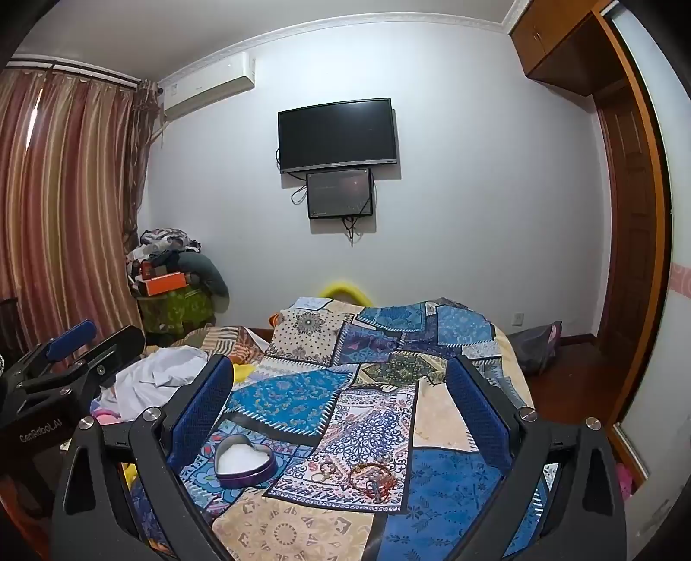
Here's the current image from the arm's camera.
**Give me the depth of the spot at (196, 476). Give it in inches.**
The depth is 11.8in.

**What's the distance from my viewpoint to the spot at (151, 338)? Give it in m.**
1.608m from the camera.

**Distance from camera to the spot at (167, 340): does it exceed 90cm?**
yep

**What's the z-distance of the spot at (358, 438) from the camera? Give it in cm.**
I'd say 35.7cm.

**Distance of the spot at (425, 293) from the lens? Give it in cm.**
The spot at (425, 293) sits about 164.3cm away.

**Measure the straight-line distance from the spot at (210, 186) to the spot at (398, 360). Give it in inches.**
Roughly 70.7in.

